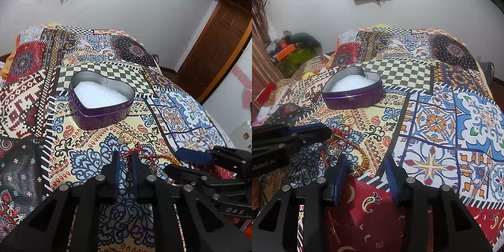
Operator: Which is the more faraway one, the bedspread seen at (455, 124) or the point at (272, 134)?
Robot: I think the bedspread seen at (455, 124).
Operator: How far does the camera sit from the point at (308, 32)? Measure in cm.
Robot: About 108.6cm from the camera.
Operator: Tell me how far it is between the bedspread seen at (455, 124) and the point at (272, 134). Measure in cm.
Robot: Straight line: 25.1cm.
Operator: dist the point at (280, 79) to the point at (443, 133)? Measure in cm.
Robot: It comes to 203.7cm.
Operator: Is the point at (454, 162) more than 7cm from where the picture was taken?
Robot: yes
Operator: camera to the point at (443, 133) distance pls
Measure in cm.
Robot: Maybe 14.2cm.
